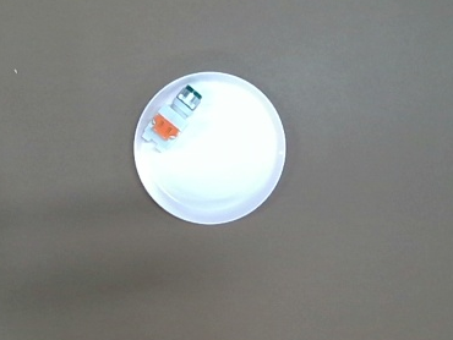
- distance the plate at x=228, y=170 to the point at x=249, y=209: 6 centimeters
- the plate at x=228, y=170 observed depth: 60 centimeters
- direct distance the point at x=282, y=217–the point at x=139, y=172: 19 centimeters
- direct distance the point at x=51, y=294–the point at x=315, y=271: 35 centimeters
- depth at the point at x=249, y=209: 59 centimeters
